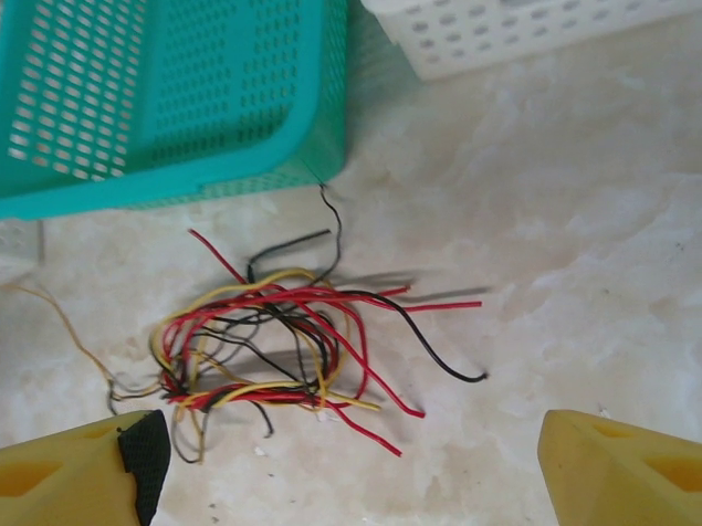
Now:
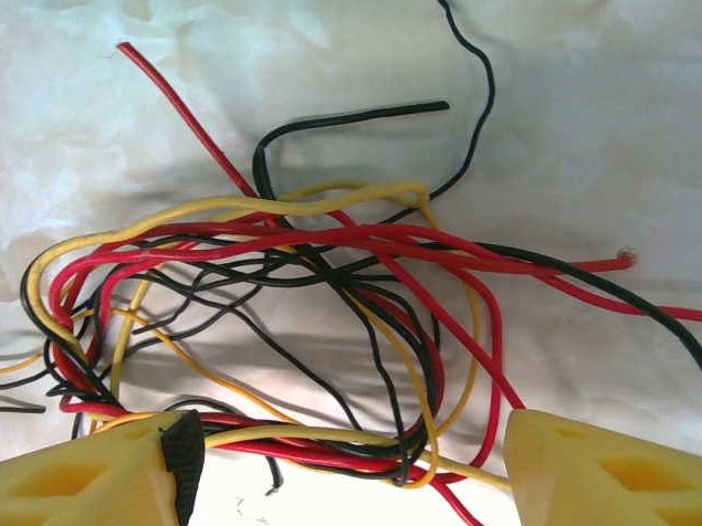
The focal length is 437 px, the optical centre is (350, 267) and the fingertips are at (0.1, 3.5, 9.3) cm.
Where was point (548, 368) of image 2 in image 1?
[388, 347]
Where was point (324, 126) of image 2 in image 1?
[278, 249]
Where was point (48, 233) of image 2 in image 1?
[158, 322]
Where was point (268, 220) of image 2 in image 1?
[251, 295]
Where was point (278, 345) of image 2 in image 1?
[266, 359]
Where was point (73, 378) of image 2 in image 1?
[172, 389]
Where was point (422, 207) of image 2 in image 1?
[323, 278]
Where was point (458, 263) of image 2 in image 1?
[334, 301]
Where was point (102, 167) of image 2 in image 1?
[182, 285]
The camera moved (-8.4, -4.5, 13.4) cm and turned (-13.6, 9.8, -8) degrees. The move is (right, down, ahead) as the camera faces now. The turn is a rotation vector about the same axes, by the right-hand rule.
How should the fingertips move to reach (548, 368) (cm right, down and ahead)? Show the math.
Same point in image 1: (388, 347)
Lens distortion: small
Without the rotation = (388, 347) rotated by (13.6, -9.8, 8) degrees = (309, 242)
Disparity in x = 309 - 548 = -239 px
Pixels from centre = 309 - 350 = -41 px
Depth = (focal length × move right - pixels from centre × move ahead) / disparity = (437 × (-8.4) - (-41) × 13.4) / (-239) = (-3670.8 - (-549.4)) / (-239) = -3121.4 / (-239) = 13.1 cm
Right of the camera = (x - centre x) × depth / focal length = (548 - 350) × 13.1 / 437 = 5.9 cm
Down from the camera = (y - centre y) × depth / focal length = (368 - 267) × 13.1 / 437 = 3.0 cm
Offset = (right, down, depth) - fingertips = (5.9, 3.0, 13.1) - (0.1, 3.5, 9.3) = (5.8, -0.5, 3.8) cm
If I closed now, would that point be between the fingertips? no
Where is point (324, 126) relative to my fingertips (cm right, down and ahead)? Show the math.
Same point in image 1: (278, 249)
Lens distortion: small
Without the rotation = (278, 249) rotated by (13.6, -9.8, 8) degrees = (204, 122)
Disparity in x = 204 - 324 = -120 px
Pixels from centre = 204 - 350 = -146 px
Depth = (focal length × move right - pixels from centre × move ahead) / disparity = (437 × (-8.4) - (-146) × 13.4) / (-120) = (-3670.8 - (-1956.4)) / (-120) = -1714.4 / (-120) = 14.3 cm
Right of the camera = (x - centre x) × depth / focal length = (324 - 350) × 14.3 / 437 = -0.9 cm
Down from the camera = (y - centre y) × depth / focal length = (126 - 267) × 14.3 / 437 = -4.6 cm
Offset = (right, down, depth) - fingertips = (-0.9, -4.6, 14.3) - (0.1, 3.5, 9.3) = (-1.0, -8.1, 5.0) cm
If I closed now, would that point be between the fingertips? no
